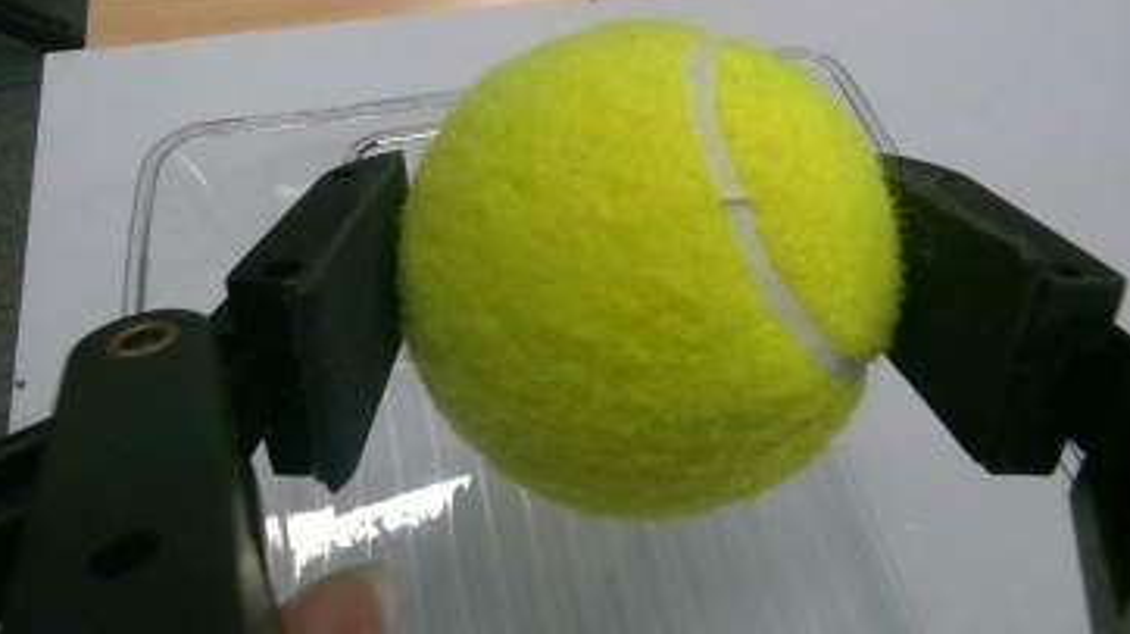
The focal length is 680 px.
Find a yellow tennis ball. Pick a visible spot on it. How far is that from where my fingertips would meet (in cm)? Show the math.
Where the fingertips would meet: at (623, 230), depth ≈ 10.8 cm
Yellow tennis ball: at (650, 267), depth ≈ 6.1 cm
Forward = object depth - fingertip depth = 6.1 - 10.8 = -4.7 cm
Right of the fingertips ≈ 0.0 cm
Down from the fingertips ≈ 0.5 cm
Straight-line distance = √(forward² + right² + down²) = √((-4.7)² + 0.0² + 0.5²) = 4.7 cm
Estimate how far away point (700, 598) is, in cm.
17.1
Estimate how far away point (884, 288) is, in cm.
7.5
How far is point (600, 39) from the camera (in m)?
0.072
